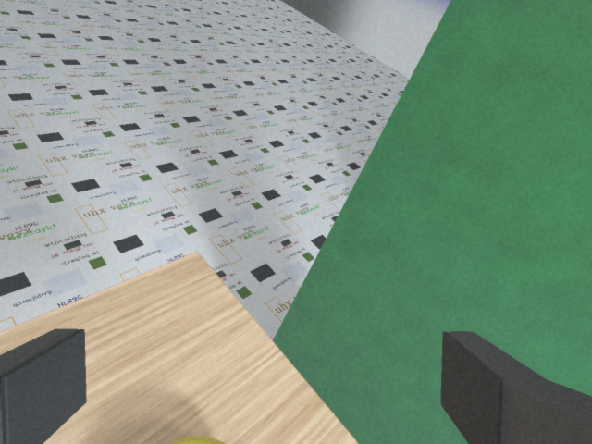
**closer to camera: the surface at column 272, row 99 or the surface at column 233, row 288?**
The surface at column 233, row 288

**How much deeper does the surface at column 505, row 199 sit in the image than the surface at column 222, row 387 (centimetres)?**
18.4 cm

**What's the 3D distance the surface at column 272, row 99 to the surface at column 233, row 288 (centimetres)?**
185.6 cm

